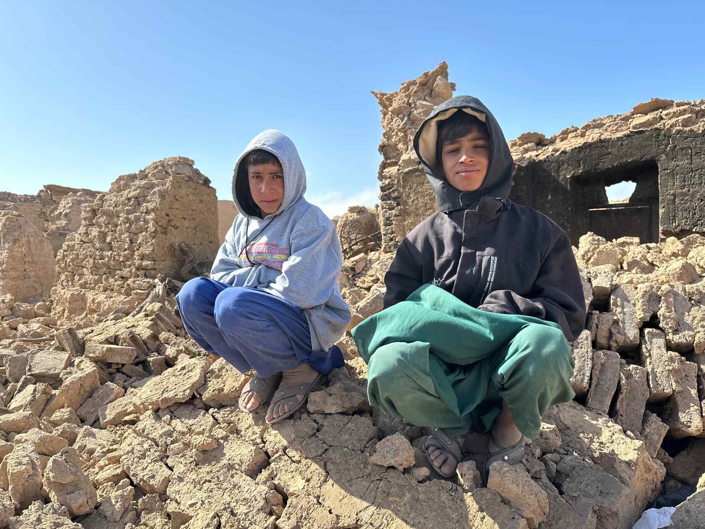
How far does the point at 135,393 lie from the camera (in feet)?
8.95

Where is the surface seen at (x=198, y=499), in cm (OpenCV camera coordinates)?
(-65, 99, 191)

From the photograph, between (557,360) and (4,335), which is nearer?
(557,360)

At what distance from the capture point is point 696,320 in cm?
286

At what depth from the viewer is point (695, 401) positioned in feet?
8.30

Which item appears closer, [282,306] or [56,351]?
[282,306]

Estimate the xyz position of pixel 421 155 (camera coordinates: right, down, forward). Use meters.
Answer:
(0.32, -0.50, 2.08)

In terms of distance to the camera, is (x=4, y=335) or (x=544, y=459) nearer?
(x=544, y=459)

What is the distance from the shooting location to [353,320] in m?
2.82

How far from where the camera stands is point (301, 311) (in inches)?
82.2

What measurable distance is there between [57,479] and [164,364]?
114 centimetres

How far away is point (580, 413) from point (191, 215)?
4870 millimetres

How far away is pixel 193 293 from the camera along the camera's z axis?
210 centimetres

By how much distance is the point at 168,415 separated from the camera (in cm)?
245

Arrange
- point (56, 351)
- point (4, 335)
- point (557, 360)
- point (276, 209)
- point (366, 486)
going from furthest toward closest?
point (4, 335), point (56, 351), point (276, 209), point (366, 486), point (557, 360)

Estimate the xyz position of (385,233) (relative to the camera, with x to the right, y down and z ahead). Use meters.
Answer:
(0.54, -0.50, 7.34)

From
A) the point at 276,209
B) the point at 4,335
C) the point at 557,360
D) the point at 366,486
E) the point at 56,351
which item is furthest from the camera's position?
the point at 4,335

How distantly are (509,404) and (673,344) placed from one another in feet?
6.26

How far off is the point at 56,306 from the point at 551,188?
23.4ft

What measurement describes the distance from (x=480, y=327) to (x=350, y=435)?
0.84 m

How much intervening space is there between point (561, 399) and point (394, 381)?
0.62 m

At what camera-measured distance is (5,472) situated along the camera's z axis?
6.83 feet

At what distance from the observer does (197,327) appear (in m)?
2.14
